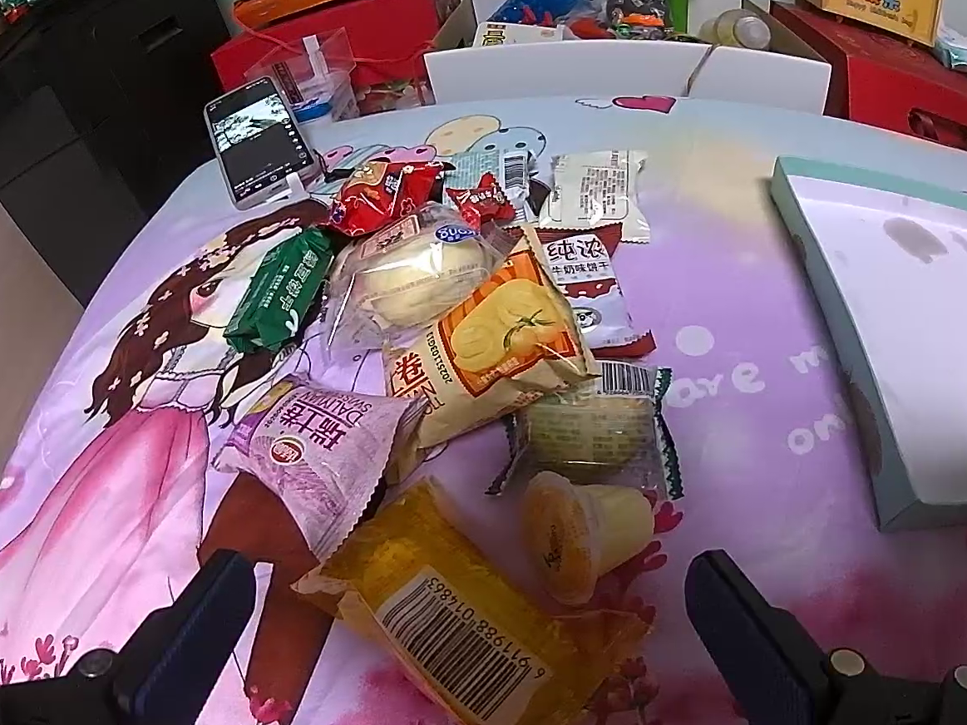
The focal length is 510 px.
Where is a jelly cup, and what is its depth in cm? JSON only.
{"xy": [581, 526], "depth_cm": 15.2}
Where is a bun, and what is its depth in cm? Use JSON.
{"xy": [419, 269], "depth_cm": 22.1}
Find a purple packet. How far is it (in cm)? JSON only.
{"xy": [324, 451], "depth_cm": 17.2}
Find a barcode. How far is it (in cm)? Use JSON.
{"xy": [452, 607], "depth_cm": 14.0}
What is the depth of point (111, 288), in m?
0.348
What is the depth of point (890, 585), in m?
0.145
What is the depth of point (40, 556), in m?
0.220
